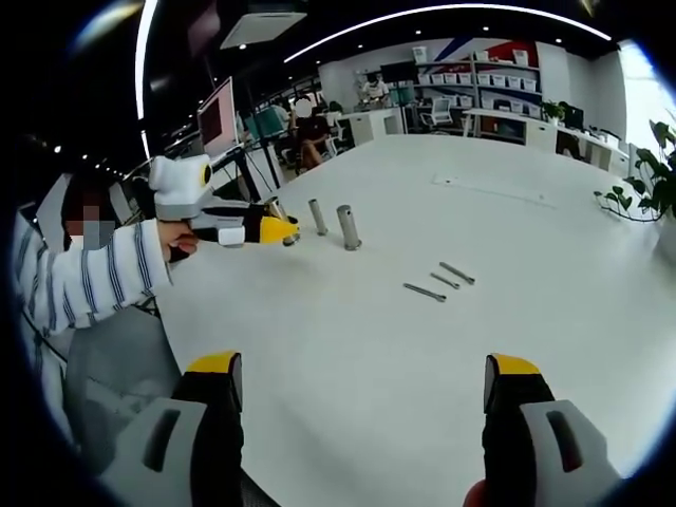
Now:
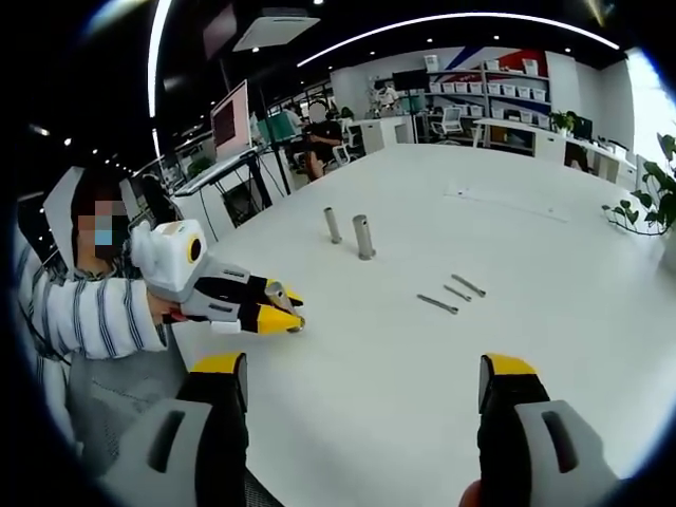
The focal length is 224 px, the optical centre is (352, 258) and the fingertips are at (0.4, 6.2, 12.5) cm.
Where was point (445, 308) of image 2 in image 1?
[432, 297]
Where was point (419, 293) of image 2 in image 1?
[406, 282]
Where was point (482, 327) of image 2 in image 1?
[471, 316]
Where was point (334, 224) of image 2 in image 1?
[319, 216]
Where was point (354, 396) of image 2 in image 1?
[344, 389]
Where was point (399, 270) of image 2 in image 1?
[386, 260]
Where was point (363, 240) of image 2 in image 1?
[349, 230]
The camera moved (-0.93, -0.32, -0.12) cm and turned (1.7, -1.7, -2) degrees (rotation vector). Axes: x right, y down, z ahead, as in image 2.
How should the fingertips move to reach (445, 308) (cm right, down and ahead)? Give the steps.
In image 1: (432, 297)
Lens distortion: small
Without the rotation = (432, 297) rotated by (-1.7, 1.7, 2) degrees = (439, 307)
Disparity in x = 439 - 445 = -6 px, too small to triangulate
Depth by eye ≈ 23.1 cm
Right of the camera ≈ 10.4 cm
Down from the camera ≈ 5.6 cm
From the fingertips = (right, down, depth) - fingertips = (10.4, 5.6, 23.1) - (0.4, 6.2, 12.5) = (10.0, -0.6, 10.6) cm
Between the fingers? no
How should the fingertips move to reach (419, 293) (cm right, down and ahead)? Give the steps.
In image 1: (406, 282)
Lens distortion: small
Without the rotation = (406, 282) rotated by (-1.7, 1.7, 2) degrees = (412, 291)
Disparity in x = 412 - 419 = -7 px, too small to triangulate
Depth by eye ≈ 25.9 cm
Right of the camera ≈ 8.1 cm
Down from the camera ≈ 4.1 cm
From the fingertips = (right, down, depth) - fingertips = (8.1, 4.1, 25.9) - (0.4, 6.2, 12.5) = (7.7, -2.1, 13.4) cm
Between the fingers? no
